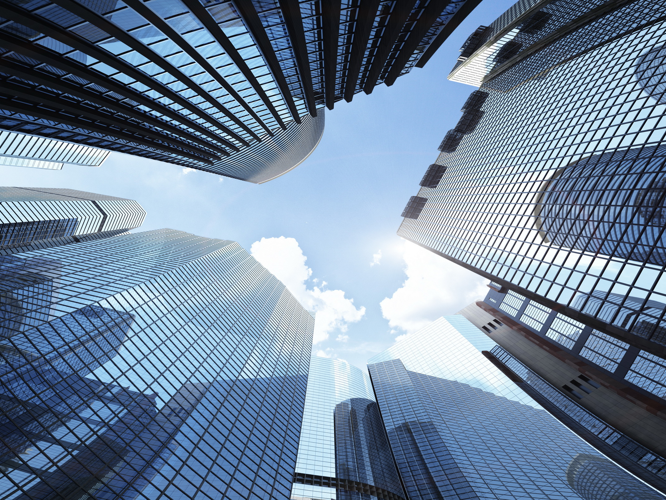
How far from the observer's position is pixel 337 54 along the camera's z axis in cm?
3253

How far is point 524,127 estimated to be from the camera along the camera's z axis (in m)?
59.1

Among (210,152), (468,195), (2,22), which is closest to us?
(2,22)

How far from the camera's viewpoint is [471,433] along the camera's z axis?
3144 inches

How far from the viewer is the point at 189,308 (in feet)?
176

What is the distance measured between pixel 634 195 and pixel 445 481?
57.6m

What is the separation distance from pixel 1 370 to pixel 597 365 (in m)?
74.0

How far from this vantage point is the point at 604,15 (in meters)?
68.2

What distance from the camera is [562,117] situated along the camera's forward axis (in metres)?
49.1

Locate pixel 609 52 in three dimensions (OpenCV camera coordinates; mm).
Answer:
(42184, -30230, 53703)

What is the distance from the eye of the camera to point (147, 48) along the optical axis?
1930cm

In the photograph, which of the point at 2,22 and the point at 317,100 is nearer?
the point at 2,22

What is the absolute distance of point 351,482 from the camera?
7427 centimetres

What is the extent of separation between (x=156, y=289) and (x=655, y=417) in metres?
65.2

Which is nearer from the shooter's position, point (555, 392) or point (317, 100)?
point (317, 100)

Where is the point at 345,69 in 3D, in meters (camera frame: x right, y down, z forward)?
(1.34, -19.34, 37.36)

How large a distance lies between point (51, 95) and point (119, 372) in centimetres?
2414

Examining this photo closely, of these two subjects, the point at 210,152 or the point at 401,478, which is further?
the point at 401,478

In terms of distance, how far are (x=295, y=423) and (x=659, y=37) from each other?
72.6m

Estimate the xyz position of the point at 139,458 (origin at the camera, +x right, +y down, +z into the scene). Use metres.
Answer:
(-15.45, 16.61, 27.51)

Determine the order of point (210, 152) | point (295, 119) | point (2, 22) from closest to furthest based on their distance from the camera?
point (2, 22) → point (295, 119) → point (210, 152)

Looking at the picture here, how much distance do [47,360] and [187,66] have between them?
24.8 meters

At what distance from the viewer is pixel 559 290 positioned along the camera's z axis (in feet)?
109
